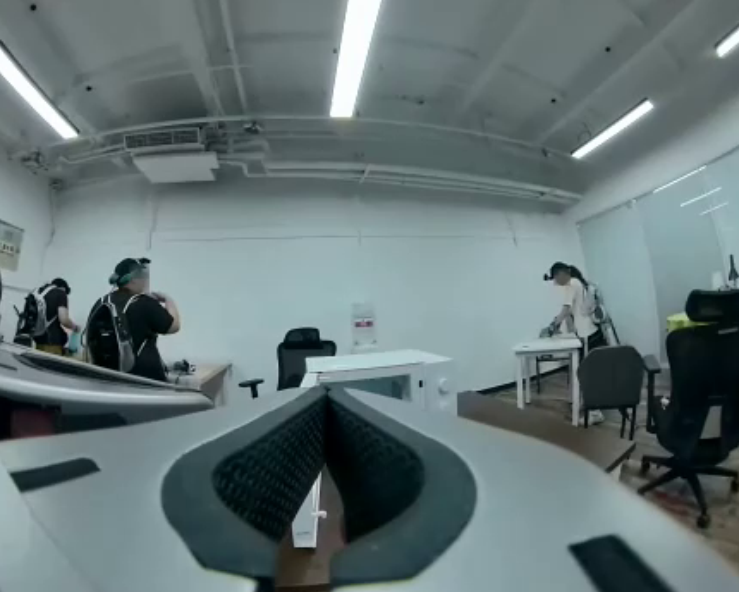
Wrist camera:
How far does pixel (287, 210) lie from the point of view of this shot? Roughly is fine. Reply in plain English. The camera sees pixel (287, 210) at a depth of 287 cm.
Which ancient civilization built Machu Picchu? The Inca
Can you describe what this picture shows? A wide-angle view over a robot gripper shows a white-walled room with office chairs, tables and three people wearing caps and backpacks.
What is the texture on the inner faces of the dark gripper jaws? A bumpy, grid-like texture
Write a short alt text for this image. People wearing backpacks work in a bright room, seen from behind a gripper with dark jaws.
